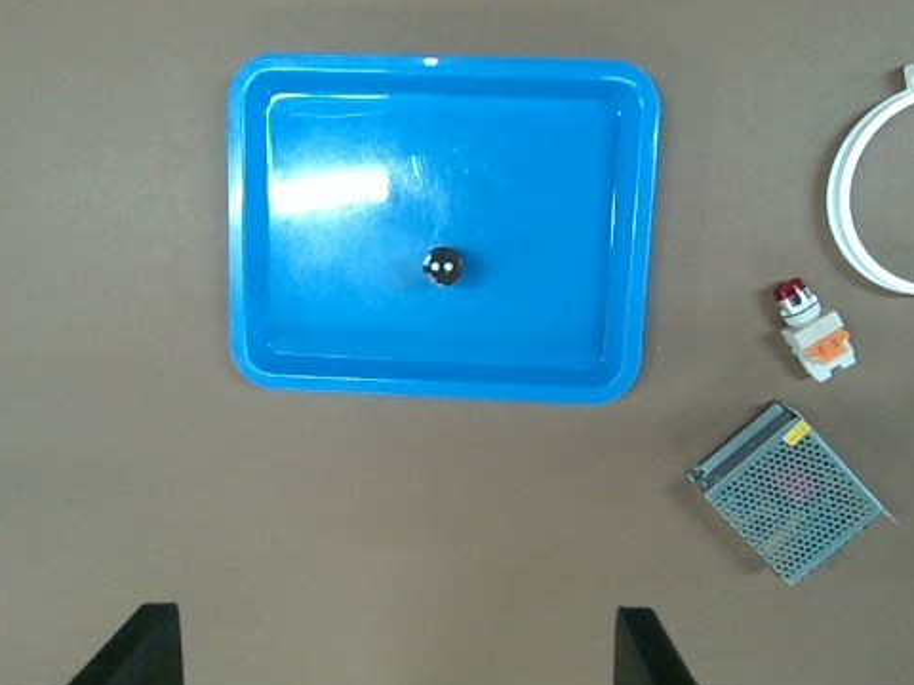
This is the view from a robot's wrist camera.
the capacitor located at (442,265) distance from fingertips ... 43 cm
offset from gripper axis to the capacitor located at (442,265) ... right 1 cm and up 11 cm
